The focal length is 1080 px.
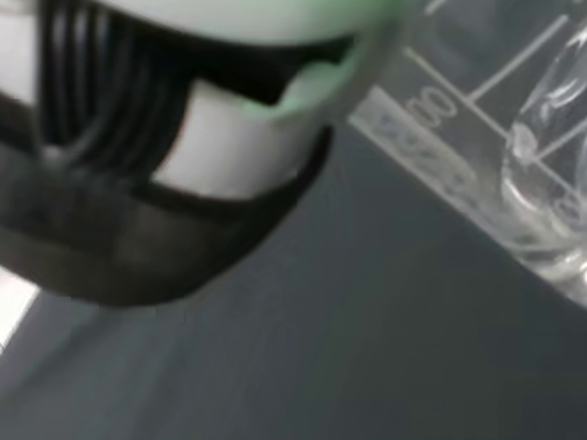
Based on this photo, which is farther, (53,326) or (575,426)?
(53,326)

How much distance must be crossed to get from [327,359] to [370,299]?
22 mm

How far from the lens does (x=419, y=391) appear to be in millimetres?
266

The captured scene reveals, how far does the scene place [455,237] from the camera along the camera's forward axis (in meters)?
0.31

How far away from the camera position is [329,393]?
0.993 ft

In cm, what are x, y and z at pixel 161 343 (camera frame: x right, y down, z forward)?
(-5.5, 5.2, 44.9)

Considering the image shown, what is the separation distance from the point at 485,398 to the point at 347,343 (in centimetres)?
7.9

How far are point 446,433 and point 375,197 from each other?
146 millimetres

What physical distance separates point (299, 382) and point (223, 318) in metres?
0.09

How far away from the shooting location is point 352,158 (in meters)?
0.43

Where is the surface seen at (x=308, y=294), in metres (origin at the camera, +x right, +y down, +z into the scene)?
(0.005, 0.025, 0.365)

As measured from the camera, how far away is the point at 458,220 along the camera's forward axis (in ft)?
1.04

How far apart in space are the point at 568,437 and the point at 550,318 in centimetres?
3.9

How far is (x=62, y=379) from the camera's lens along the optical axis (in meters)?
0.53

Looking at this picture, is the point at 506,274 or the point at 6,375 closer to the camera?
the point at 506,274

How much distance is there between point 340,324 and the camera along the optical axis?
32.8 centimetres

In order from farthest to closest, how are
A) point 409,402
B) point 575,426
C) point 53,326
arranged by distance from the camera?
point 53,326
point 409,402
point 575,426

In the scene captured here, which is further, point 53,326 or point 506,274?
point 53,326

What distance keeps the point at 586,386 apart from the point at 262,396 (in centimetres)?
13.8

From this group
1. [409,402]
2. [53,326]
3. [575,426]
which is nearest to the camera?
[575,426]

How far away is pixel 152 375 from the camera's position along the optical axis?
43.1 centimetres

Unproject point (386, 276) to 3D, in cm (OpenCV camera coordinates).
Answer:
(2.8, 1.7, 32.6)

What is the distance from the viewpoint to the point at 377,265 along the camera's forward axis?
338 millimetres
